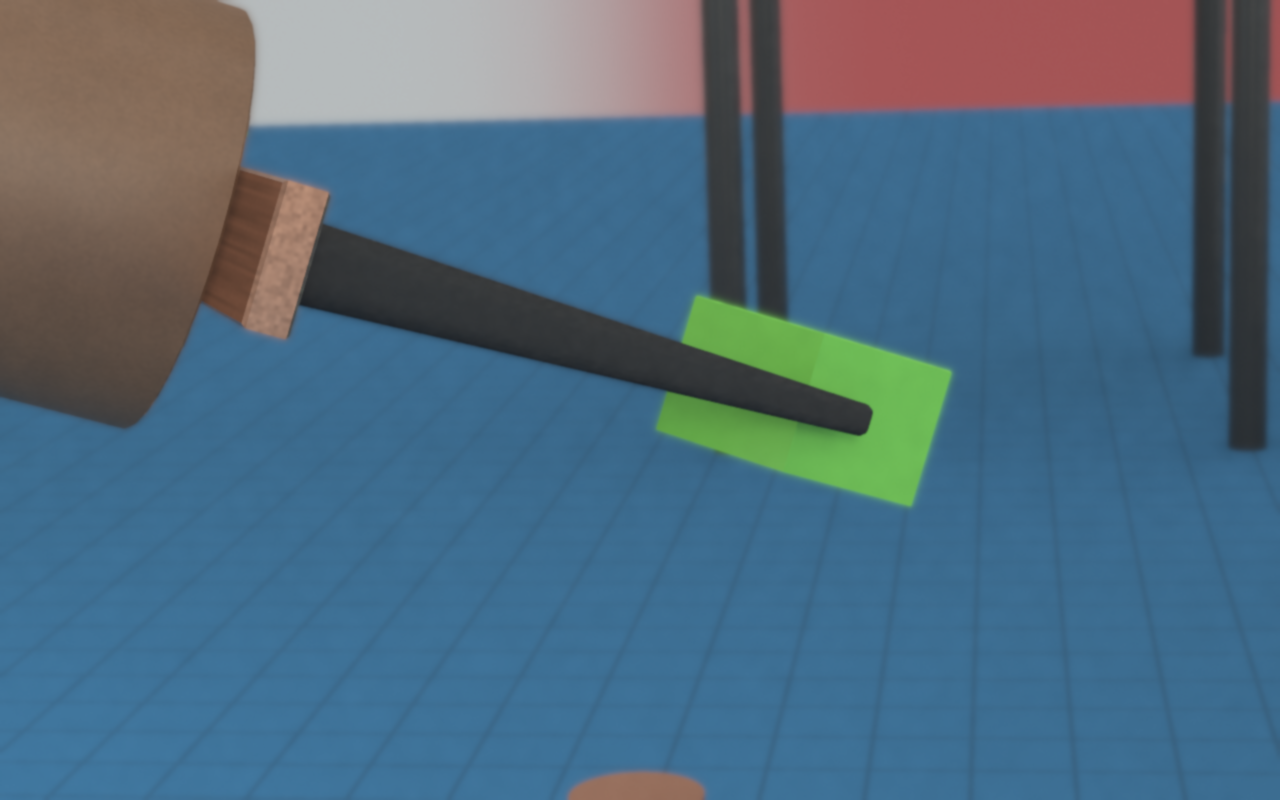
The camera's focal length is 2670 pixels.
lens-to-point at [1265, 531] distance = 172.0cm
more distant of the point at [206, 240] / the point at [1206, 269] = the point at [1206, 269]
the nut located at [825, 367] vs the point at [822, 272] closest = the nut located at [825, 367]
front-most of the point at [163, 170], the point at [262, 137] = the point at [163, 170]
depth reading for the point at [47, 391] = 34.4cm
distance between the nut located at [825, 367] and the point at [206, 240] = 9.1cm
